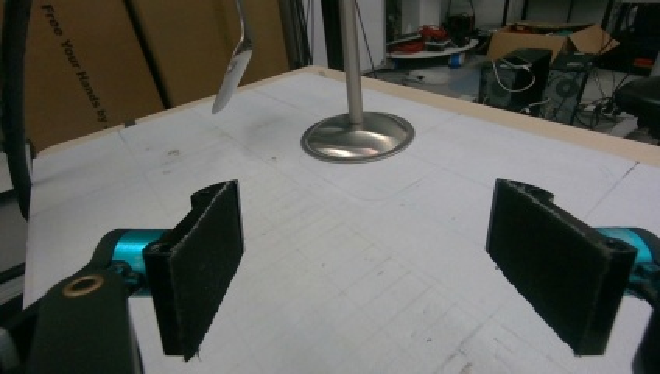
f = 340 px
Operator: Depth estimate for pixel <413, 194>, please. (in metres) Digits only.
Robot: 0.33
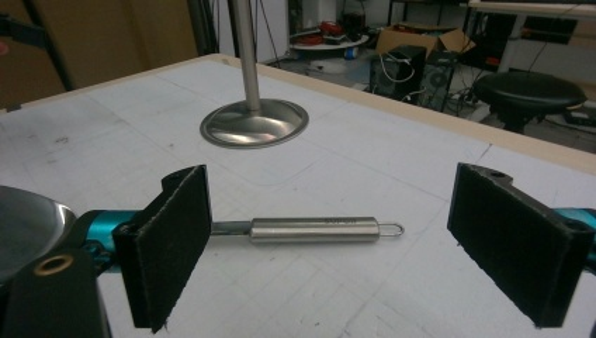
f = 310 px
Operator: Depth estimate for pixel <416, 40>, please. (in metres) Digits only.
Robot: 2.35
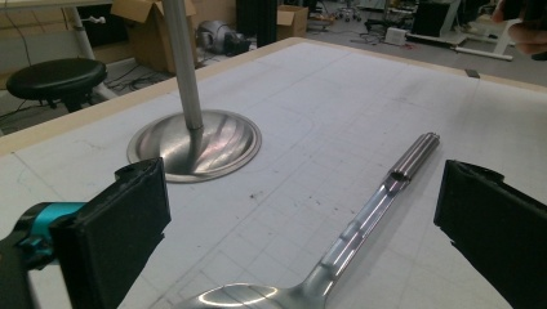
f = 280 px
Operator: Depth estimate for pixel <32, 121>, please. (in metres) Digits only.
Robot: 1.55
